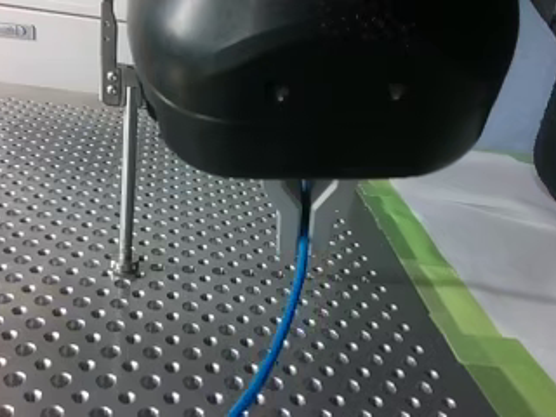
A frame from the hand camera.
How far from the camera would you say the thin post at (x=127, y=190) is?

30 cm

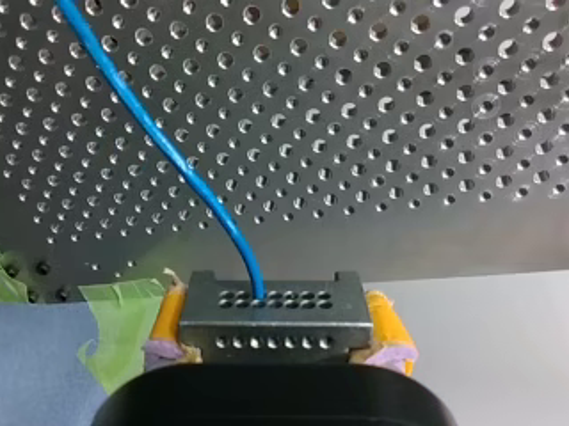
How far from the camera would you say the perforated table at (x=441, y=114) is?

29 cm

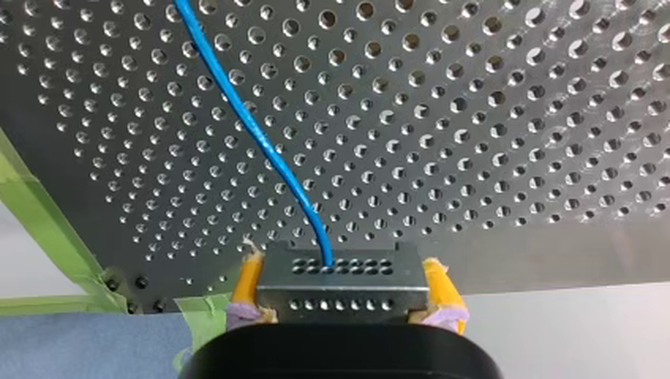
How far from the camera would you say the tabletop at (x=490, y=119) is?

27 cm

